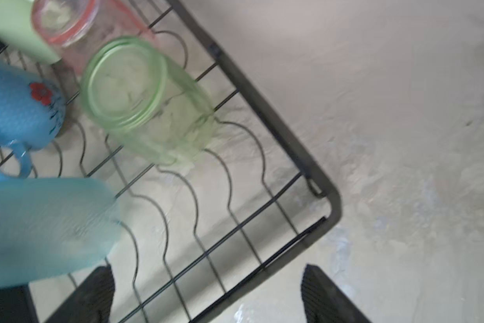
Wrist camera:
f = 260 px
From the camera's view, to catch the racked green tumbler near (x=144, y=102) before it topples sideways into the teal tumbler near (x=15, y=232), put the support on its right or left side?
left
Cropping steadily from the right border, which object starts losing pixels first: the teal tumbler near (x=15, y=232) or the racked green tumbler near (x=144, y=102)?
the racked green tumbler
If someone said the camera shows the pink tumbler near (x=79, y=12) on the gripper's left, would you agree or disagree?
agree
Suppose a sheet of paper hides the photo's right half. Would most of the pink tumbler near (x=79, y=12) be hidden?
no
